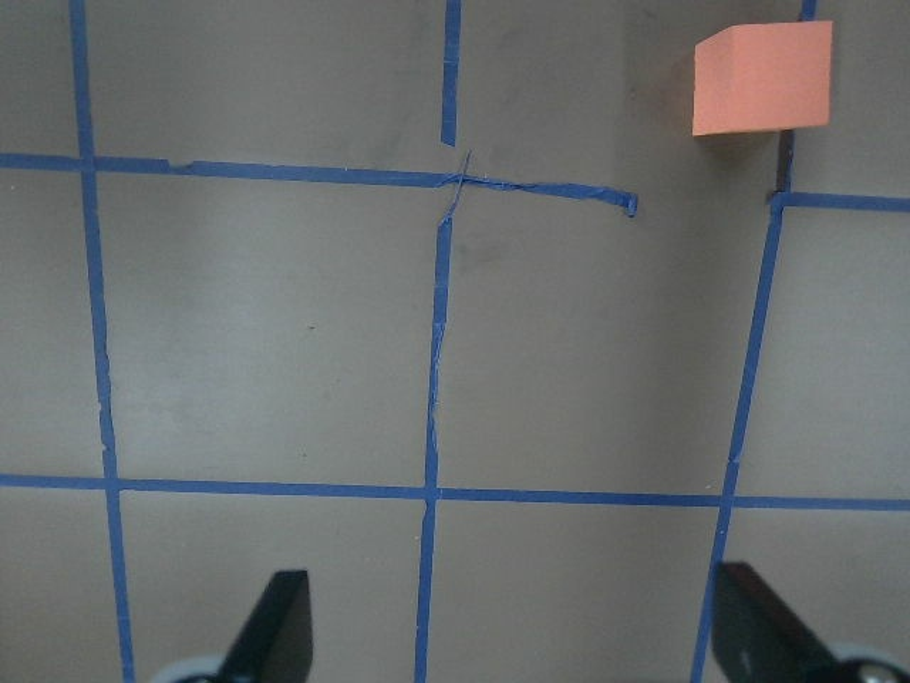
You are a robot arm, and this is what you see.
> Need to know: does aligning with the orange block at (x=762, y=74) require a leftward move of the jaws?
No
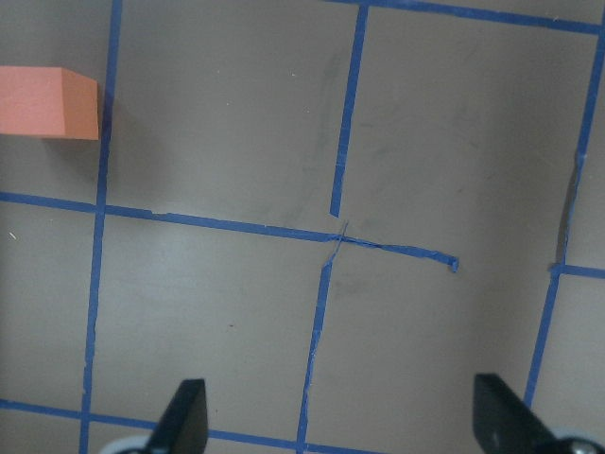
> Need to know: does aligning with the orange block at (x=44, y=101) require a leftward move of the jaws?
Yes
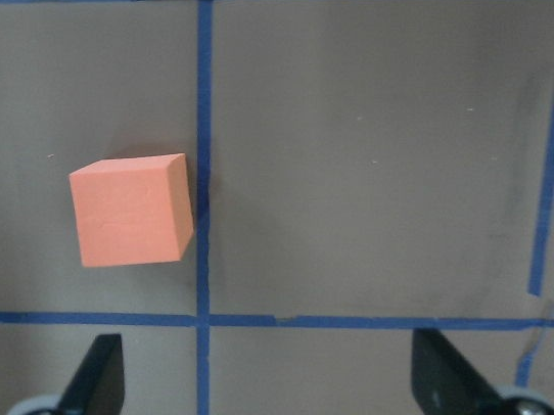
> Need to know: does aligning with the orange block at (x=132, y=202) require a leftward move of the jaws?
Yes
